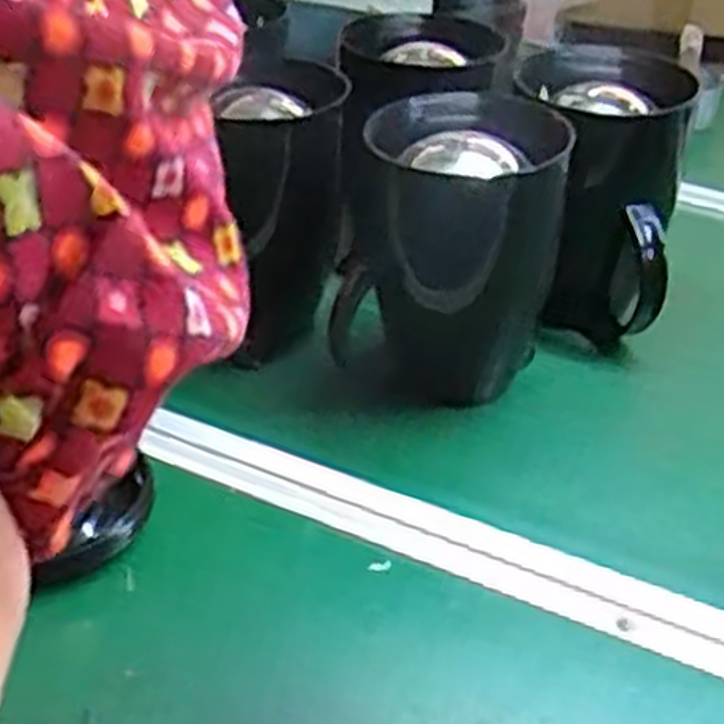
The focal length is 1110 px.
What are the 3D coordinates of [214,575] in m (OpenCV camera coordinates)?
(-0.084, 0.121, 0.629)

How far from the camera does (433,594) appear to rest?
2.033 feet

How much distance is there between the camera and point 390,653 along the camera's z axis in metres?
0.58

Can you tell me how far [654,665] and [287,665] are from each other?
0.19 m

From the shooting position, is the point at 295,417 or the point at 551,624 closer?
the point at 551,624

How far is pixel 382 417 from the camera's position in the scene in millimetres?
761

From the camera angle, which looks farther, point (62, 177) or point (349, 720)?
point (349, 720)

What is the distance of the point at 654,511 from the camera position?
0.68 m

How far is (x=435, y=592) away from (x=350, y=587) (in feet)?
0.16

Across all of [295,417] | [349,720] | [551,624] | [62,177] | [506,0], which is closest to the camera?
[62,177]

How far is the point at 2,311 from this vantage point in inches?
5.61

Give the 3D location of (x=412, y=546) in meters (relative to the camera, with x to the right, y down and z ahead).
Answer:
(0.030, 0.109, 0.648)

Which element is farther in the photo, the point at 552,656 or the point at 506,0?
the point at 506,0

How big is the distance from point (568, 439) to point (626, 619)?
0.17 meters

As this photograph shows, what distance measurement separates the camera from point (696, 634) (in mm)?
595

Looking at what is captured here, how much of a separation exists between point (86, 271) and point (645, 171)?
65.4 centimetres

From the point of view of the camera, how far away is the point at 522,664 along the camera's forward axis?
581 millimetres

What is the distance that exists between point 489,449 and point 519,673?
188mm

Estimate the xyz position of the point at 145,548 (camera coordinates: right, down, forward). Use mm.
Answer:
(-126, 108, 643)

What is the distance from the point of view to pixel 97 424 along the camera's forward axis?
15.4 cm

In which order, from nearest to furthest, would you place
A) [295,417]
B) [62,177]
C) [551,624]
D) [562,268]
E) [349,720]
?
[62,177], [349,720], [551,624], [295,417], [562,268]

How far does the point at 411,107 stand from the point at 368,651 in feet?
1.19

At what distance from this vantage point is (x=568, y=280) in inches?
32.60
